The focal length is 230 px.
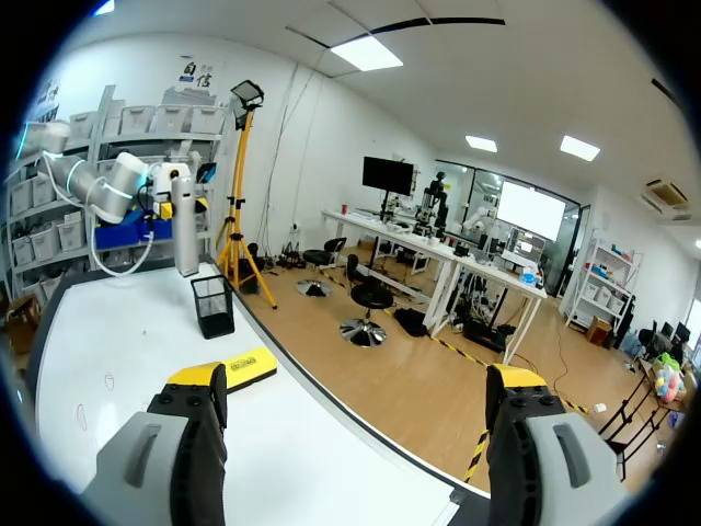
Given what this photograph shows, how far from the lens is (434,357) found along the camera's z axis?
163.8cm

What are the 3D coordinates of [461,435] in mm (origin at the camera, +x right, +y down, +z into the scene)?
(598, 951, 957)

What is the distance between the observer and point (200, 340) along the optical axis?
361 mm

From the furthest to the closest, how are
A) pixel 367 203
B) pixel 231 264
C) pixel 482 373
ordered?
pixel 367 203 > pixel 231 264 > pixel 482 373

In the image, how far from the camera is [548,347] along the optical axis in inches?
74.77

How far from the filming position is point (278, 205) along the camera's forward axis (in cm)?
267.1

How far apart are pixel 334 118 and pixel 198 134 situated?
2.07 meters

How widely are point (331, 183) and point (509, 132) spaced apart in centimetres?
304.4

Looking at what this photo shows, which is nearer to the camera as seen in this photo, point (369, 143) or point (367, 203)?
point (369, 143)

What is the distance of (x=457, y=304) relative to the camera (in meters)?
2.40

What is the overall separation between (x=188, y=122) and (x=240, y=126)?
48.4 cm

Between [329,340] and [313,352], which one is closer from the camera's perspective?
[313,352]

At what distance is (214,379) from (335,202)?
3473 millimetres

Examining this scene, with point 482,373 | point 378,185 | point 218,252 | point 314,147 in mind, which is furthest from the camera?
point 314,147

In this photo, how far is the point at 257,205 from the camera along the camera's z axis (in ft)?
8.04

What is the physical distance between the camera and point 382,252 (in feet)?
12.90

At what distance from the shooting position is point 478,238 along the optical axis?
2914mm

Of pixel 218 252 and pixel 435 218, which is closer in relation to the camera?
pixel 218 252

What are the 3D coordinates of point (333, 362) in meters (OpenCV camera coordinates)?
(-0.153, 0.624, 1.444)

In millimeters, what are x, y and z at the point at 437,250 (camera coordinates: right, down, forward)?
(650, -143, 1774)

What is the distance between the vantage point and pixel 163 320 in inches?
14.39

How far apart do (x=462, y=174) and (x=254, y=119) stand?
4.87 meters

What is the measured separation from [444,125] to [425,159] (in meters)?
1.44
